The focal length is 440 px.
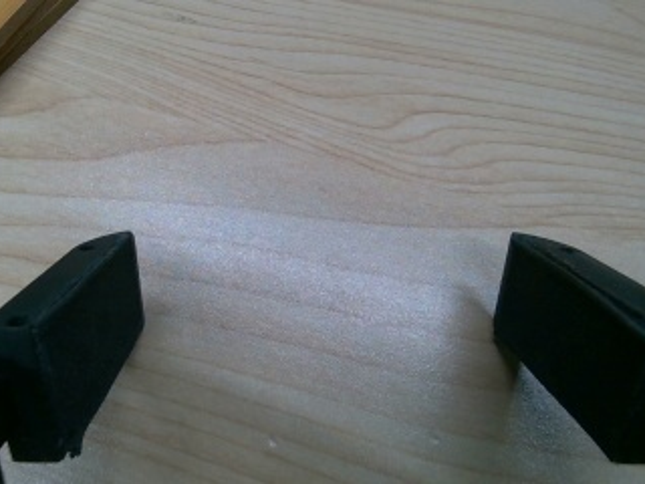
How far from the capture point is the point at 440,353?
0.334 feet

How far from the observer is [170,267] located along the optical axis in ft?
0.343

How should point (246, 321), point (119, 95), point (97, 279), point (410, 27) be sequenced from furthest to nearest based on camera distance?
1. point (410, 27)
2. point (119, 95)
3. point (246, 321)
4. point (97, 279)

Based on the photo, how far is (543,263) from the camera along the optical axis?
8.0 centimetres

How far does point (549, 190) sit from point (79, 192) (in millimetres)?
127

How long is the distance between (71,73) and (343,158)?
0.292ft

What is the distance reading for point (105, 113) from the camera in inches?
4.86

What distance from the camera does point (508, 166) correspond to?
0.127 m

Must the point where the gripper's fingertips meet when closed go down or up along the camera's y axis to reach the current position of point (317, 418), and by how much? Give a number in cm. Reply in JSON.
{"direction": "down", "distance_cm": 3.1}

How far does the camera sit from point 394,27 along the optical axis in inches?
5.88

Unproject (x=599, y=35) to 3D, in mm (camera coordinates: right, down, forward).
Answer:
(92, -69, 155)

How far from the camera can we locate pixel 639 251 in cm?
11.9

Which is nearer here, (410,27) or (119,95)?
(119,95)

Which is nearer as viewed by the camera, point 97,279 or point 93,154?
point 97,279

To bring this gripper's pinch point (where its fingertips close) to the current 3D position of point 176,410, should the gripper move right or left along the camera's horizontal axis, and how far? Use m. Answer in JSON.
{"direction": "left", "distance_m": 0.030}

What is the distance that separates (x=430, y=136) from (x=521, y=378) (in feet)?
0.224

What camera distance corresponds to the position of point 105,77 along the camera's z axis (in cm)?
13.0

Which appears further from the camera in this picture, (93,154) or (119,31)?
(119,31)

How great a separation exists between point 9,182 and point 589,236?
6.06 inches

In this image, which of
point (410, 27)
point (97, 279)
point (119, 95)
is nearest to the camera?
point (97, 279)

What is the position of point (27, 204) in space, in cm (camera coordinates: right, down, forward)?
(-7.8, -1.0, 10.8)

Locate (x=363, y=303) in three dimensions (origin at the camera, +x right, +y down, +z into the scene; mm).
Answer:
(10, 15, 105)

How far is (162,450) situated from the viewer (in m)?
0.087

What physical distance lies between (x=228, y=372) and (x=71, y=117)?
88mm

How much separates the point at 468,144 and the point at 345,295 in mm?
59

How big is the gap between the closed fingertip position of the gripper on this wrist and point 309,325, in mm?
17

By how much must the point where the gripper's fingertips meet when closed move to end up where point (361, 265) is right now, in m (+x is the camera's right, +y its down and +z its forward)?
(0.011, -0.001, -0.003)
